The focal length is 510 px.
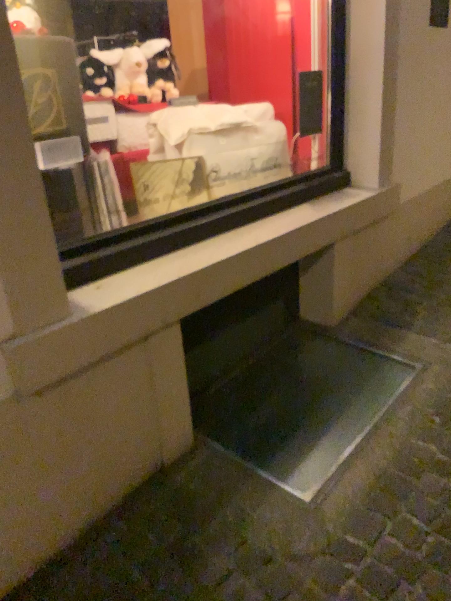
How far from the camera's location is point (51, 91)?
5.24ft

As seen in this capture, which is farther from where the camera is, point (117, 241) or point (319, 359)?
point (319, 359)

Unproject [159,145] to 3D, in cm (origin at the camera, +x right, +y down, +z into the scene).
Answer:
(-32, -74, 253)

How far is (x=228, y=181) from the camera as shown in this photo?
2.40 m

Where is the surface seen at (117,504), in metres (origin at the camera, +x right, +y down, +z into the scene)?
(-0.35, 0.69, 1.67)

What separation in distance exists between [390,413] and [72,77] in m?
1.64

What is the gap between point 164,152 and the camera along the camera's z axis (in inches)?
98.0

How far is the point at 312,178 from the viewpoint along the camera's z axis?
2.51m

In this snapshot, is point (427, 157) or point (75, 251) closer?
point (75, 251)

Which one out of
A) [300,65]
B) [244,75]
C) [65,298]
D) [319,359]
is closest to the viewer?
[65,298]

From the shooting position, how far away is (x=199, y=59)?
3.47 m

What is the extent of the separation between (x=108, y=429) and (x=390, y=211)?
196cm

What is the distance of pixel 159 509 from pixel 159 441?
0.72 ft

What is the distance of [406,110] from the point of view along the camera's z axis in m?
2.85

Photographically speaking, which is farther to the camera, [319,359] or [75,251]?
[319,359]

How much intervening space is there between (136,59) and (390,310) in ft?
6.22

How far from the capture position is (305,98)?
272 cm

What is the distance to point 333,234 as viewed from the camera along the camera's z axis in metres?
2.32

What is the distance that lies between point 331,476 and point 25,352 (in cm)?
109

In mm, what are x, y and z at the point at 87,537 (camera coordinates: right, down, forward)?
(-426, 756, 1576)

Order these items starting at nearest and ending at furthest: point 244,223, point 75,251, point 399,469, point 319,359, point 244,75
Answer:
point 75,251
point 399,469
point 244,223
point 319,359
point 244,75

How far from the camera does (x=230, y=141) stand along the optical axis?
2.40m

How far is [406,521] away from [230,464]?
0.60m
